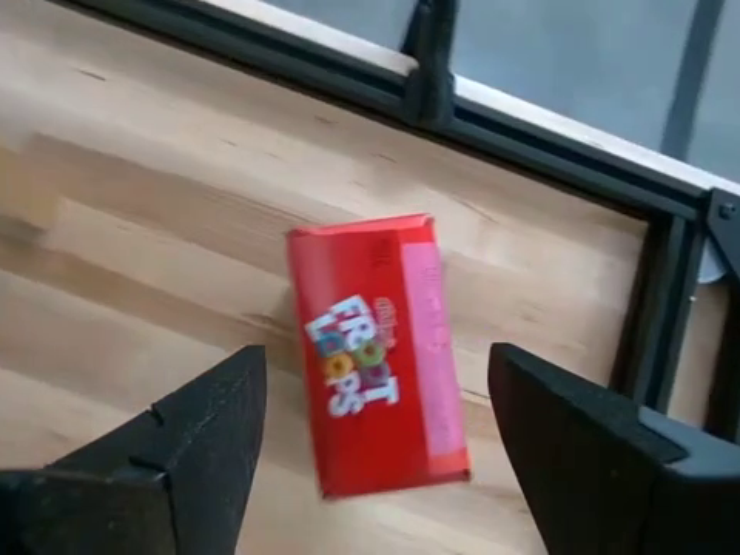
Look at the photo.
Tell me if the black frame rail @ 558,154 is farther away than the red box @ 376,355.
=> yes
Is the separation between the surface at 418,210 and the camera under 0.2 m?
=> no
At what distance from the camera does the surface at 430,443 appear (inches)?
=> 5.1 in
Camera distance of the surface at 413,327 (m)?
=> 0.135 m
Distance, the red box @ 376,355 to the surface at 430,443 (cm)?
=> 2.6 cm
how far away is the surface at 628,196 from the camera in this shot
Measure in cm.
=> 28.0 cm
